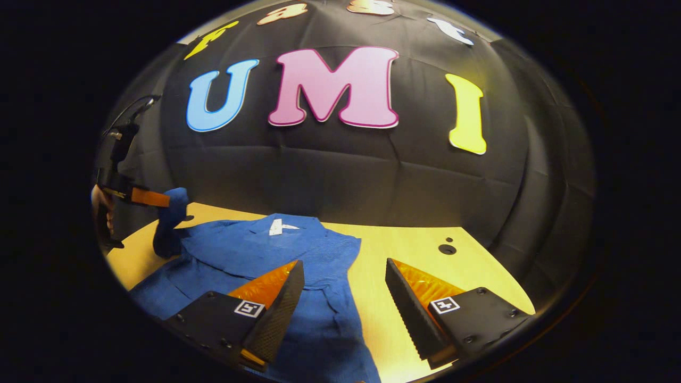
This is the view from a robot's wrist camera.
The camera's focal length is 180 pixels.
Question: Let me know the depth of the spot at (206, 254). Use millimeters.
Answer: It's roughly 271 millimeters from the lens.

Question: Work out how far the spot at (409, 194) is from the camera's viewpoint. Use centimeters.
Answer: 47.1 centimeters from the camera.

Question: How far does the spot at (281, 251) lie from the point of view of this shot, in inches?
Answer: About 14.1 inches.

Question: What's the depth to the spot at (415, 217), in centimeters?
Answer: Close to 50.0 centimeters.

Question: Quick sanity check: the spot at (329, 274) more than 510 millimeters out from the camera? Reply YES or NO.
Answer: NO

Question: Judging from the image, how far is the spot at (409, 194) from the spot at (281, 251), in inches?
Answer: That's roughly 15.2 inches.

